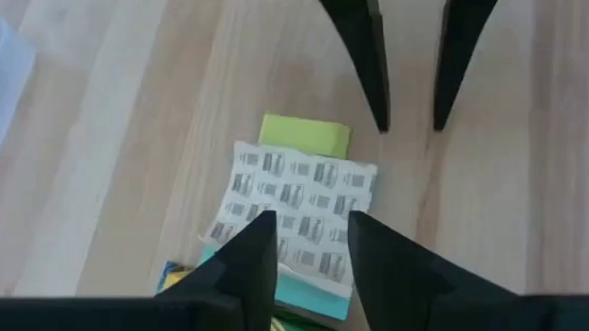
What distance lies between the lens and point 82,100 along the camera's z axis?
243mm

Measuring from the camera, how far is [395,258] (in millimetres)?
73

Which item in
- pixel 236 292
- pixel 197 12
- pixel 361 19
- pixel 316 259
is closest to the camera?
pixel 236 292

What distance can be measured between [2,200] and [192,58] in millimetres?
168

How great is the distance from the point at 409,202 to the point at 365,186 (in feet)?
0.076

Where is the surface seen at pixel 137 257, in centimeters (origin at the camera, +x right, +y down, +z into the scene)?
(-9.3, 5.5, 20.0)

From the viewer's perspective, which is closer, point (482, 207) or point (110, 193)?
point (482, 207)

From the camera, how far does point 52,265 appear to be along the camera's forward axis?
211 millimetres

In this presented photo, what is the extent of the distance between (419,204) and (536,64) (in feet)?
0.314

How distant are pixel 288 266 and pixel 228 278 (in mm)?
106

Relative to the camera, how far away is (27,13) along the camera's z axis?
285 millimetres

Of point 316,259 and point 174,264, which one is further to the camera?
point 174,264

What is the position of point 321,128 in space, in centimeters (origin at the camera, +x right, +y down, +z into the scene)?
(1.5, -2.1, 19.5)

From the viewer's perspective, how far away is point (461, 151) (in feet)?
0.586

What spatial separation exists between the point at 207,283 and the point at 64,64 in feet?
0.893

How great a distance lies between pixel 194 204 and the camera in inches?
7.95

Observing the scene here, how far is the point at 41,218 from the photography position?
0.223m

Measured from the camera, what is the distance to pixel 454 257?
166mm

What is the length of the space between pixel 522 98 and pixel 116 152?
0.240 metres

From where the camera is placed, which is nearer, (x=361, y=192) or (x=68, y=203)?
(x=361, y=192)

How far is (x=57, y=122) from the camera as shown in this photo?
0.797 ft

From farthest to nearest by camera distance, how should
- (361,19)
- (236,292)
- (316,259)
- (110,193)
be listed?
(110,193) → (316,259) → (361,19) → (236,292)

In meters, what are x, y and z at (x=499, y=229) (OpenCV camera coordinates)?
(0.097, 0.030, 0.165)
